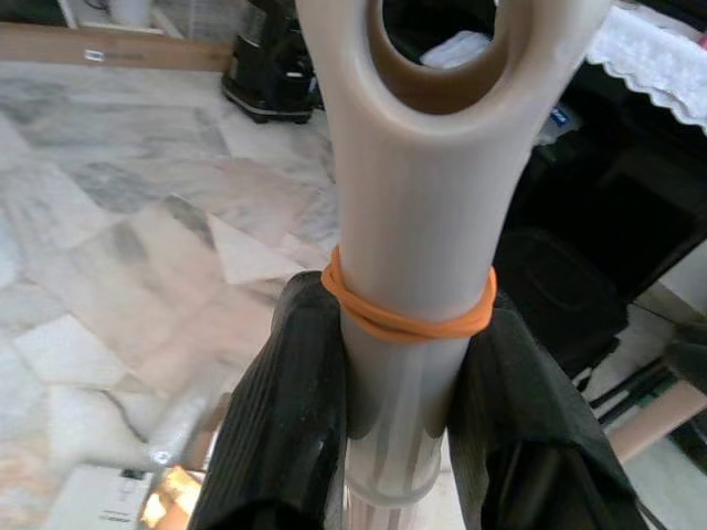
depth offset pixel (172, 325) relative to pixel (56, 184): -0.150 m
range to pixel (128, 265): 0.990 m
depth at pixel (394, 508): 0.102 m
